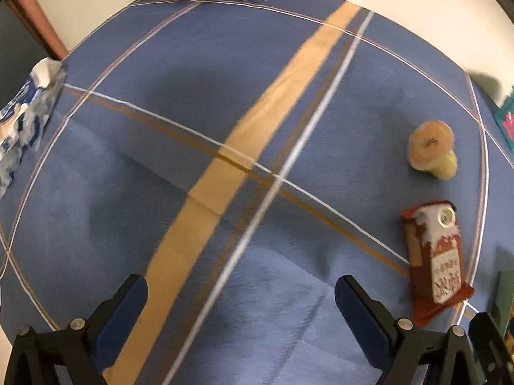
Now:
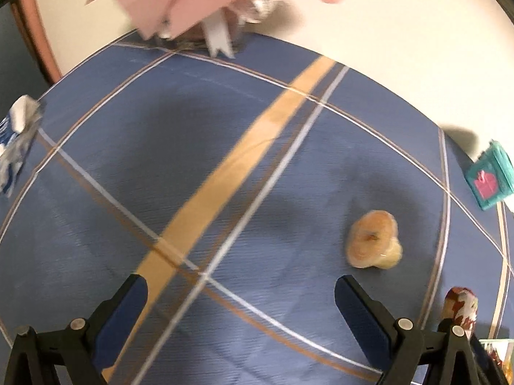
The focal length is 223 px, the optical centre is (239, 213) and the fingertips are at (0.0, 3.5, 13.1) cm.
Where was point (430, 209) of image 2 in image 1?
[472, 136]
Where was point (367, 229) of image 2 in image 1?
[425, 136]
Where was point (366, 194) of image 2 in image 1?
[414, 112]
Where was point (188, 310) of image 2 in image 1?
[265, 216]
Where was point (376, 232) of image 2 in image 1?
[435, 137]
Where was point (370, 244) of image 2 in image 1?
[430, 148]
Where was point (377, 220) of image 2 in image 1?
[433, 128]
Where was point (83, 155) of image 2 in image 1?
[119, 91]
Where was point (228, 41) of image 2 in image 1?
out of view
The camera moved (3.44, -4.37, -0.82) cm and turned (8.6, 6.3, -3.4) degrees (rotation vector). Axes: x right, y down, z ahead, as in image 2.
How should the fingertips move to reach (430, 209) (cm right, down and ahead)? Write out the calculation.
Match in image 1: (472, 136)
Lens distortion: too large to triangulate
Estimated depth: about 17.8 cm
Right of the camera: about 20.9 cm
Down from the camera: about -0.4 cm
From the fingertips = (right, down, depth) - fingertips = (20.9, -0.4, 17.8) - (0.0, 3.5, 13.1) = (20.9, -3.9, 4.7) cm
If I closed now, would that point be between the fingertips? no
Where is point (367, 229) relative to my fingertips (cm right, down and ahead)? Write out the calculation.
Match in image 1: (425, 136)
Lens distortion: too large to triangulate
Estimated depth: about 15.1 cm
Right of the camera: about 9.8 cm
Down from the camera: about 1.2 cm
From the fingertips = (right, down, depth) - fingertips = (9.8, 1.2, 15.1) - (0.0, 3.5, 13.1) = (9.8, -2.3, 2.0) cm
If I closed now, would that point be between the fingertips? no
